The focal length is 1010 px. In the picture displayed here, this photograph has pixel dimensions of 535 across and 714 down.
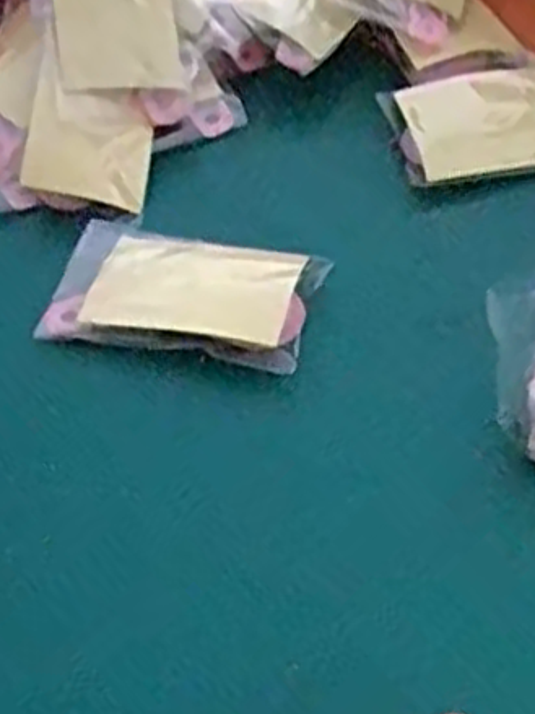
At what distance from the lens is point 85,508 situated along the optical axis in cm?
47.5

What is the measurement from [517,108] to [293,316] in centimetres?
16.3

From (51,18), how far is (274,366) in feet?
0.699

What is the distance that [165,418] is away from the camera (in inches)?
17.84

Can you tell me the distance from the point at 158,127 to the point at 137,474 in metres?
0.177

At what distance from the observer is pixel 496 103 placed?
507 millimetres

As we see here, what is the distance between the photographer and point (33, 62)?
510 millimetres

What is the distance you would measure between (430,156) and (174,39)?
14.4 centimetres

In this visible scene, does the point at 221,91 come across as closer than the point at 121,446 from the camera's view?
No

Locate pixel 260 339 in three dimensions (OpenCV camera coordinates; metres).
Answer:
(-0.003, -0.007, 0.432)

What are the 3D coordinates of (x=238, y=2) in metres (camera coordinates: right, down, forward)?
(-0.016, -0.183, 0.544)

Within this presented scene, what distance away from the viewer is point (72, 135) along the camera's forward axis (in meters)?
0.499

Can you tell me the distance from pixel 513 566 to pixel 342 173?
8.10 inches

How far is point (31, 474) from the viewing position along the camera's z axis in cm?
48.5

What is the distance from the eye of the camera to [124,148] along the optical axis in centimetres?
50.7

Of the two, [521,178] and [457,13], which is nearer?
[521,178]

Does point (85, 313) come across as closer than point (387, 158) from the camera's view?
Yes

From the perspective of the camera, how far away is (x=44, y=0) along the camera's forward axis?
50.9cm

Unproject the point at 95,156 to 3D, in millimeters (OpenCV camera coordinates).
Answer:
(-84, -97, 501)

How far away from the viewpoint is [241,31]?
54.5cm

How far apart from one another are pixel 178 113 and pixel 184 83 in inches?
0.64
